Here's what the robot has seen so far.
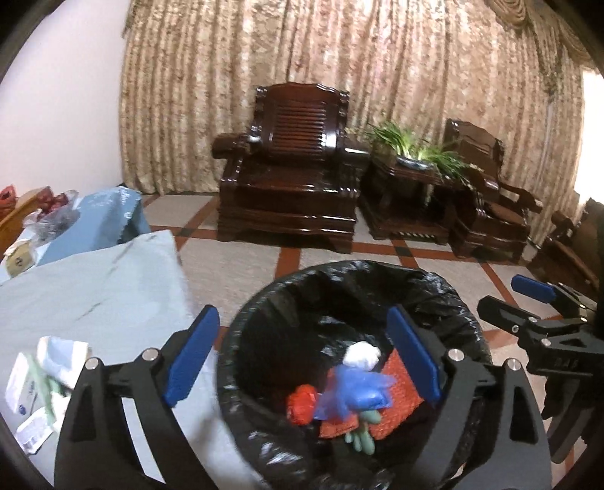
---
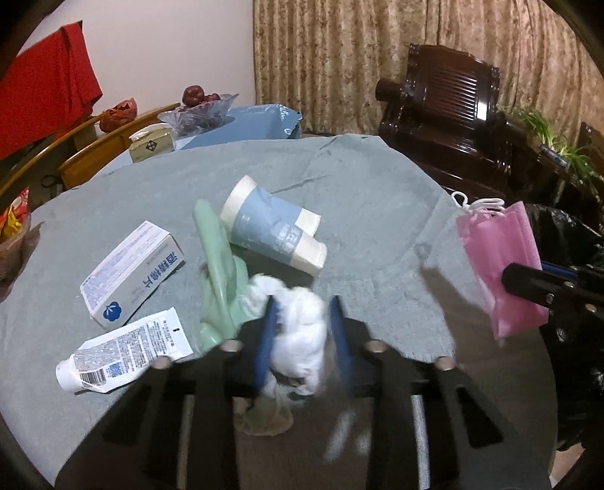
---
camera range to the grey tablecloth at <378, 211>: 24 cm
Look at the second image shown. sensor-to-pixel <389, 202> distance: 25 cm
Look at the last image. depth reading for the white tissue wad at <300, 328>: 10 cm
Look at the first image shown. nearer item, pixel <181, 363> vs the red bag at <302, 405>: Pixel <181, 363>
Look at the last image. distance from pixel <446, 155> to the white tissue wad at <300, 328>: 123 cm
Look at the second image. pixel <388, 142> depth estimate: 110 cm
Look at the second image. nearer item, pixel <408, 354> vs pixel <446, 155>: Pixel <408, 354>
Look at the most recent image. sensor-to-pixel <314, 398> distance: 12 cm
